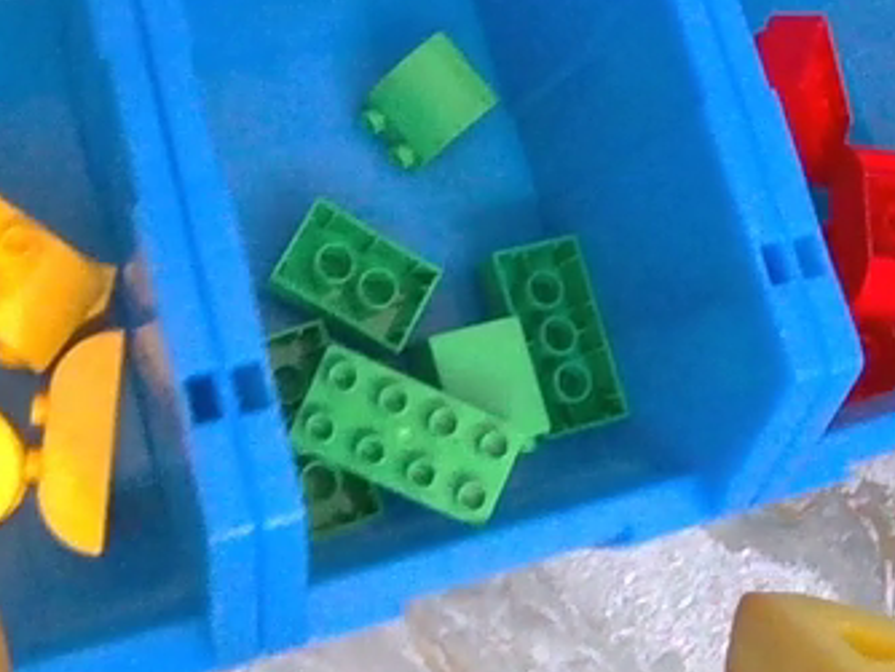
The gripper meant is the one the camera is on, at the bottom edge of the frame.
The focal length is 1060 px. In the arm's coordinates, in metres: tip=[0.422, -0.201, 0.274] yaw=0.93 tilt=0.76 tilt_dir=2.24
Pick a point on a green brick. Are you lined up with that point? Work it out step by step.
Green brick: pixel (539, 282)
Going straight down, the gripper lands at: (185, 600)
Gap right in the picture ≈ 0.118 m
Gap up in the picture ≈ 0.103 m
Picture right, in the arm's axes = (cos(yaw), sin(yaw)) = (cos(0.93), sin(0.93)) = (0.598, 0.802)
Picture up, in the arm's axes = (-sin(yaw), cos(yaw)) = (-0.802, 0.598)
Move = gap right * picture right + gap up * picture up = 0.118 * (0.598, 0.802) + 0.103 * (-0.802, 0.598) = (-0.012, 0.156) m
Goal = tip + move = (0.422, -0.201) + (-0.012, 0.156) = (0.410, -0.045) m
Distance to move = sqrt((-0.012)^2 + 0.156^2) = 0.156 m
Lined up (within 0.02 m)? 0.156 >= 0.02, so no
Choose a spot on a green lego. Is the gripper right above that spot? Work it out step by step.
Green lego: pixel (349, 274)
Going straight down, the gripper lands at: (185, 600)
Gap right in the picture ≈ 0.050 m
Gap up in the picture ≈ 0.100 m
Picture right, in the arm's axes = (cos(yaw), sin(yaw)) = (cos(0.93), sin(0.93)) = (0.598, 0.802)
Picture up, in the arm's axes = (-sin(yaw), cos(yaw)) = (-0.802, 0.598)
Move = gap right * picture right + gap up * picture up = 0.050 * (0.598, 0.802) + 0.100 * (-0.802, 0.598) = (-0.050, 0.100) m
Goal = tip + move = (0.422, -0.201) + (-0.050, 0.100) = (0.372, -0.101) m
Distance to move = sqrt((-0.050)^2 + 0.100^2) = 0.112 m
Lined up (within 0.02 m)? 0.112 >= 0.02, so no
